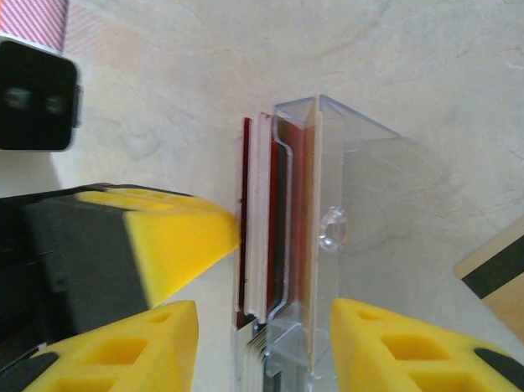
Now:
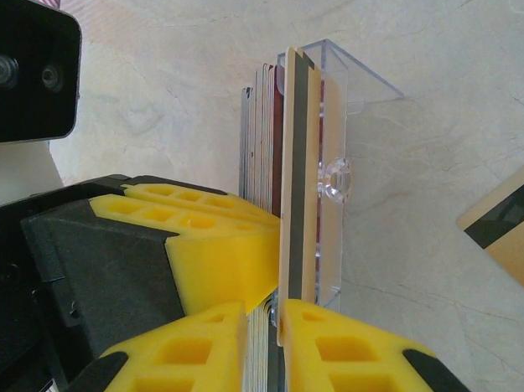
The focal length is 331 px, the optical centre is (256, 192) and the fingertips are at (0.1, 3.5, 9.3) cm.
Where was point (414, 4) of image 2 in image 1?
[412, 51]
